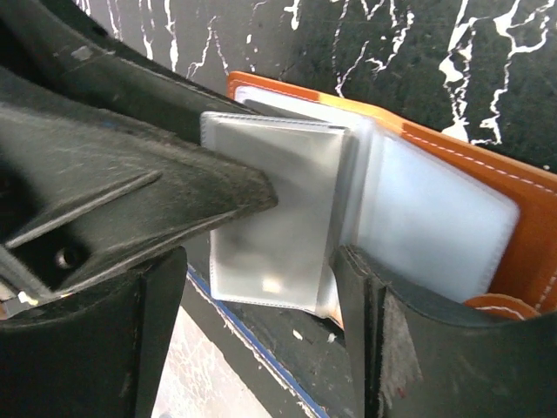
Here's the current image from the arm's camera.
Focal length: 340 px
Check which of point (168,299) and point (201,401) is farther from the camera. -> point (201,401)
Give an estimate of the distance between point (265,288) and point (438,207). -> about 0.08 meters
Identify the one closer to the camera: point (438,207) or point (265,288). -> point (438,207)
